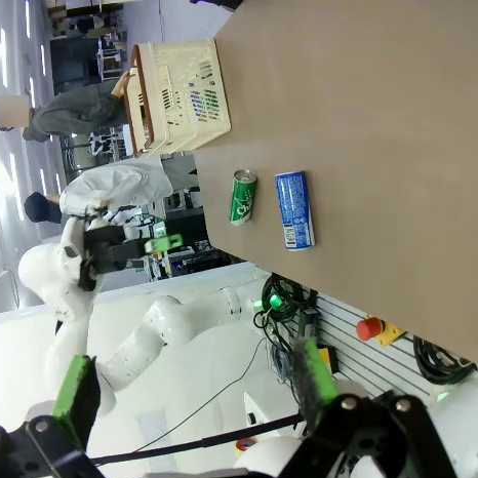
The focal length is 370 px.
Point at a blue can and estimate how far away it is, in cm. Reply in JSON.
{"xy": [293, 208], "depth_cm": 61.4}
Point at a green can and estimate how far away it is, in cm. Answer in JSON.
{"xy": [242, 197], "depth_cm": 83.0}
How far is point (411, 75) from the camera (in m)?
0.337
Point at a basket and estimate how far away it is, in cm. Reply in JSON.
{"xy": [180, 96], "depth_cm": 84.7}
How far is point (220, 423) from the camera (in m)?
1.881
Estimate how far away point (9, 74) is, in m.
3.819
